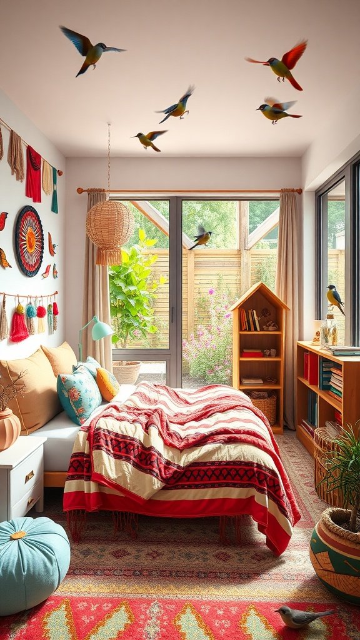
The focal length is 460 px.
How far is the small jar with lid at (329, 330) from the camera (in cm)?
381.8
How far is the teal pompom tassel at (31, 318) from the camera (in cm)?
383.5
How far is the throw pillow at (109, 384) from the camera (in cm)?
372.3
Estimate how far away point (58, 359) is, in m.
3.775
